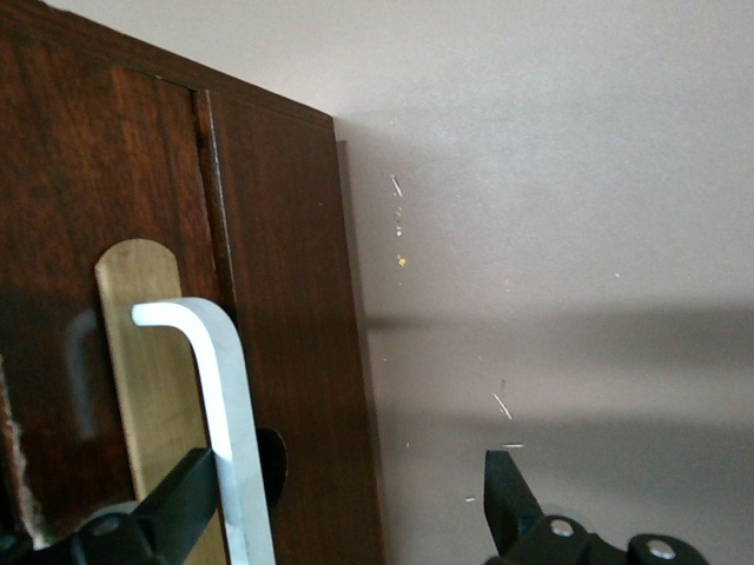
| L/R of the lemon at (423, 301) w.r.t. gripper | No lemon in this image. |
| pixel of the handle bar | (229, 424) |
